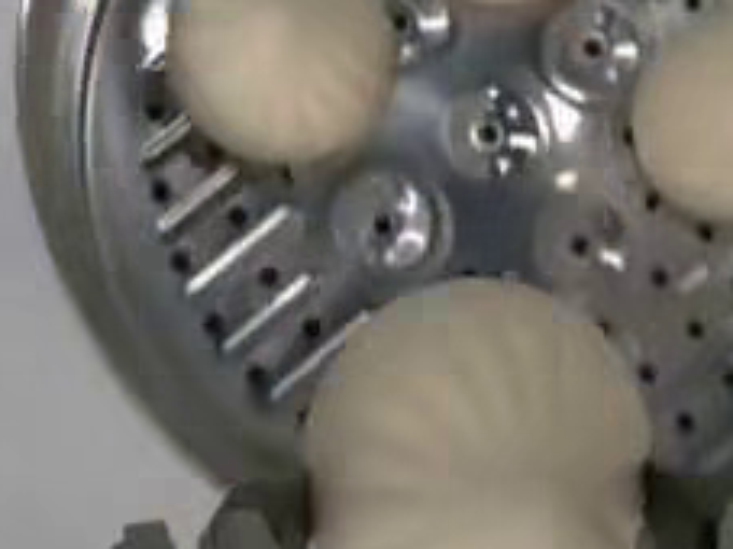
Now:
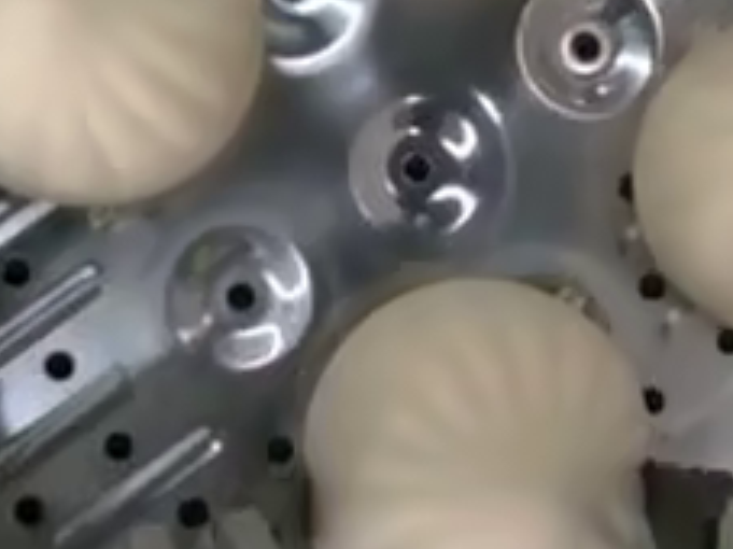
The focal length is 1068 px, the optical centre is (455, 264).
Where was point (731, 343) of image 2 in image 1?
[707, 233]
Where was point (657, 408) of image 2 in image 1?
[663, 281]
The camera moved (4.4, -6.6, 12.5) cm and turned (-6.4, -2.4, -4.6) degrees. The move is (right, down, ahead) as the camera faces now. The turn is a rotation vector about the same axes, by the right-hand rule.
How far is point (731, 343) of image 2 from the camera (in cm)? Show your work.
Match in image 1: (707, 233)
Lens distortion: small
Without the rotation = (707, 233) rotated by (6.4, 2.4, 4.6) degrees = (764, 134)
Disparity in y = 134 − 343 = -209 px
Pixels from centre = 134 − 264 = -130 px
Depth = (focal length × move down − pixels from centre × move ahead) / disparity = (1068 × (-6.6) − (-130) × 12.5) / (-209) = (-7048.8 − (-1625)) / (-209) = -5423.8 / (-209) = 26.0 cm
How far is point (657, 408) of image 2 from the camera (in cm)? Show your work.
Match in image 1: (663, 281)
Lens distortion: small
Without the rotation = (663, 281) rotated by (6.4, 2.4, 4.6) degrees = (713, 180)
Disparity in y = 180 − 408 = -228 px
Pixels from centre = 180 − 264 = -84 px
Depth = (focal length × move down − pixels from centre × move ahead) / disparity = (1068 × (-6.6) − (-84) × 12.5) / (-228) = (-7048.8 − (-1050)) / (-228) = -5998.8 / (-228) = 26.3 cm
